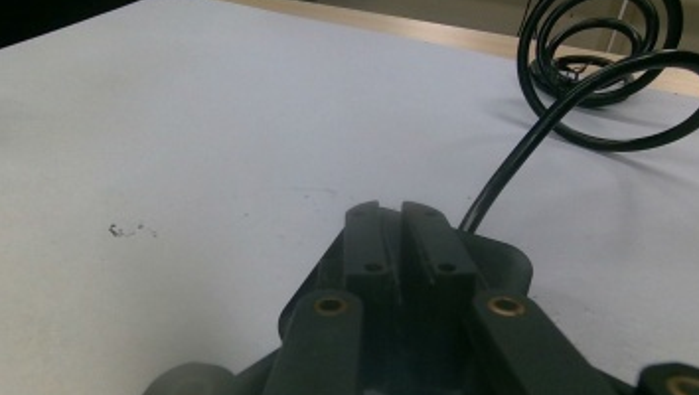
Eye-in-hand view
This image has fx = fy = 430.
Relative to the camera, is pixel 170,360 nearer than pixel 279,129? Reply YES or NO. YES
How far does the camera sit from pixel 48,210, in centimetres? 25.0 cm
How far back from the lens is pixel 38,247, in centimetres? 22.7 cm
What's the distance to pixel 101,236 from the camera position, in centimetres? 23.0 cm
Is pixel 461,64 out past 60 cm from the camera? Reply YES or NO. NO
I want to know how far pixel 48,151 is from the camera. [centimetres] 29.9 cm
